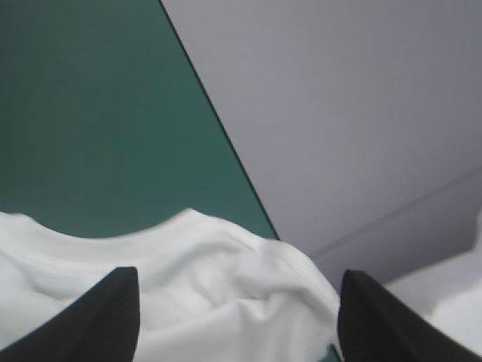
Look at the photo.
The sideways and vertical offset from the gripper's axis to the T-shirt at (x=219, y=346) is 1.2 centimetres left and 13.6 centimetres down.
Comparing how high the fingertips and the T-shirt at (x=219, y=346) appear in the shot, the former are higher.
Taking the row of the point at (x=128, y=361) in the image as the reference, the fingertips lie above it.
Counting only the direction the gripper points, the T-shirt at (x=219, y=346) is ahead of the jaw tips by 13.7 centimetres.
